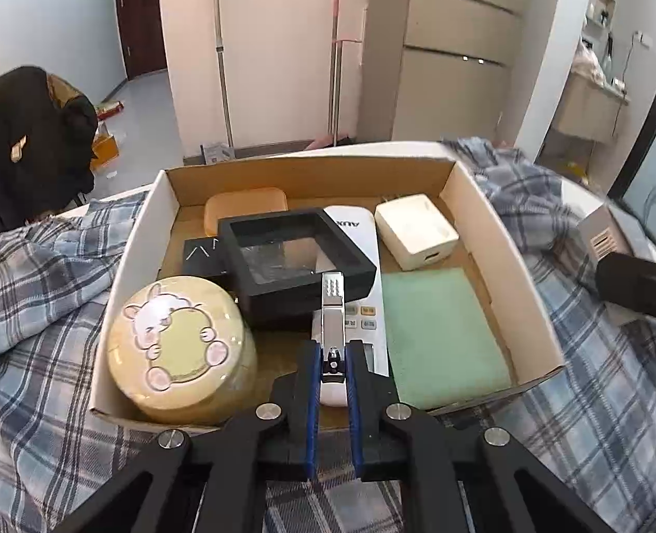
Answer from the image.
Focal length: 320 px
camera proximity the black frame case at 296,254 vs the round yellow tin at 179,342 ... round yellow tin
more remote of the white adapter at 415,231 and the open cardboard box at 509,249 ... white adapter
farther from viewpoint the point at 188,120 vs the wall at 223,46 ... point at 188,120
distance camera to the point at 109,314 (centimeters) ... 13.6
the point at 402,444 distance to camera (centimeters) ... 6.9
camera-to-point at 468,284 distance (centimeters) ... 20.6
